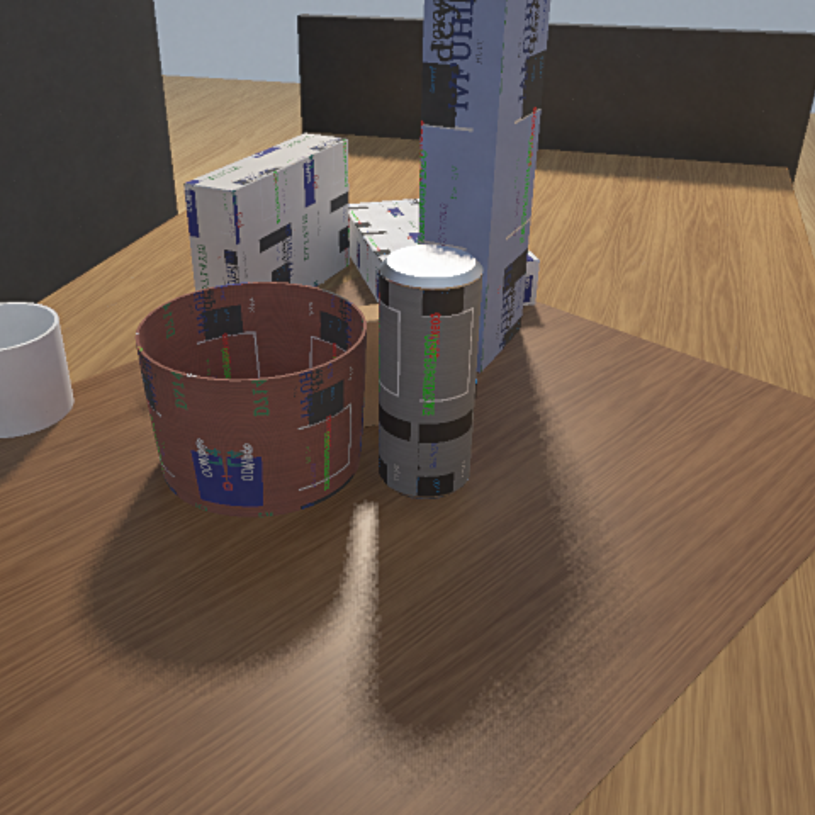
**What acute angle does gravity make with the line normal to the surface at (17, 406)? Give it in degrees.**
About 89 degrees.

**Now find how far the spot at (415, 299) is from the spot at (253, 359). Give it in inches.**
About 6.6 inches.

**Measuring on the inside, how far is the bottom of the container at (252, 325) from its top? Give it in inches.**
About 3.4 inches.

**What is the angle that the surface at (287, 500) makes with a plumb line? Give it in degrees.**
About 4 degrees.

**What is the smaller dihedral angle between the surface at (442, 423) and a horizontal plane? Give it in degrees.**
About 90 degrees.

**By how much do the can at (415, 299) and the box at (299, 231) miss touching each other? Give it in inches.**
About 7.9 inches.

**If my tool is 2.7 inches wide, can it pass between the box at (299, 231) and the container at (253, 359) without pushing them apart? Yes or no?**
Yes.

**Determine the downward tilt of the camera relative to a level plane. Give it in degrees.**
About 30 degrees.

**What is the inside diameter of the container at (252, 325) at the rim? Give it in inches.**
About 4.9 inches.

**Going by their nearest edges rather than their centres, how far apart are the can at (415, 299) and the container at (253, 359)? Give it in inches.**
About 0.3 inches.

